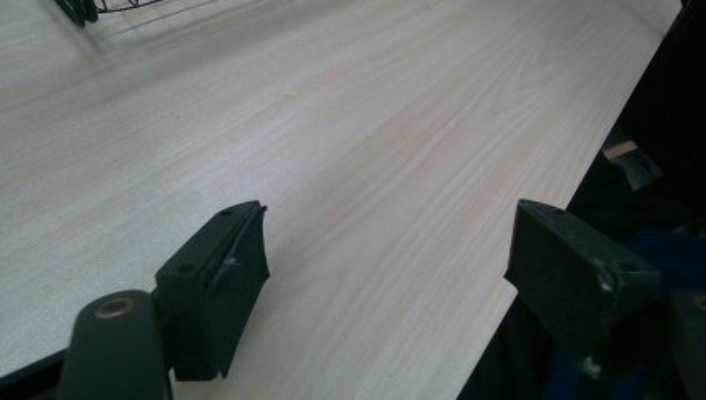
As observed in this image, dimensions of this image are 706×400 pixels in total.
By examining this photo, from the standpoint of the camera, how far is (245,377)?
4.79 inches

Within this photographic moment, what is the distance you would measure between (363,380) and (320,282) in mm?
40

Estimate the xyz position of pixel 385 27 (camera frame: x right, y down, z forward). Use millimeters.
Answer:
(19, -101, 210)

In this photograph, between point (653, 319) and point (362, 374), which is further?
point (362, 374)

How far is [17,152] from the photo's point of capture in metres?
0.12

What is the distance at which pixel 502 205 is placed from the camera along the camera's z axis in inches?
7.73

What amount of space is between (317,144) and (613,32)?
0.33m

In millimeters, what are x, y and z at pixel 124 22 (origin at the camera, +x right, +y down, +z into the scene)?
(-95, -74, 149)

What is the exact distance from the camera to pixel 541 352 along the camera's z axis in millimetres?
244

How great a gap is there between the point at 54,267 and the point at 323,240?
9.0 centimetres

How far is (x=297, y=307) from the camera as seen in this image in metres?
0.14

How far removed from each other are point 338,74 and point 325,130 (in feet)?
0.12

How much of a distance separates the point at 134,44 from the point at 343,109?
0.304 ft

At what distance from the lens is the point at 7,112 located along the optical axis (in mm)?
122

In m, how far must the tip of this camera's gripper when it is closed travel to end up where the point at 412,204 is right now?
0.06

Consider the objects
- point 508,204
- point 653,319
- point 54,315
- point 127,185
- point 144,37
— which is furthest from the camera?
point 508,204

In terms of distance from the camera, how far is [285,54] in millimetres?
175

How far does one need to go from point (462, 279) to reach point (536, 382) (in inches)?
4.92

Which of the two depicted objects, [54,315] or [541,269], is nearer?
[541,269]

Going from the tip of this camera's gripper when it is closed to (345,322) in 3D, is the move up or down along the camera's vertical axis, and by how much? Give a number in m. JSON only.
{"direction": "down", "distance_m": 0.040}

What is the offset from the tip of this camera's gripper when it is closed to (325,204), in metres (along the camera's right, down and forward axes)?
(-0.021, -0.006, 0.042)

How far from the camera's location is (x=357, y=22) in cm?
20.2

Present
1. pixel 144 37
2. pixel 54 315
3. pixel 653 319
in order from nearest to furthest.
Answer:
pixel 653 319, pixel 54 315, pixel 144 37

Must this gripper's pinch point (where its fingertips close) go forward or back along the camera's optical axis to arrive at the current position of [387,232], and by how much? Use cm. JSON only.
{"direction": "forward", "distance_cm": 4.9}

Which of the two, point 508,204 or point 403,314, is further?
point 508,204

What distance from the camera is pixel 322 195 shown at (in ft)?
0.51

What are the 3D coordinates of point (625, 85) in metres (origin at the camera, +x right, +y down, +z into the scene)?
(0.228, -0.096, 0.301)
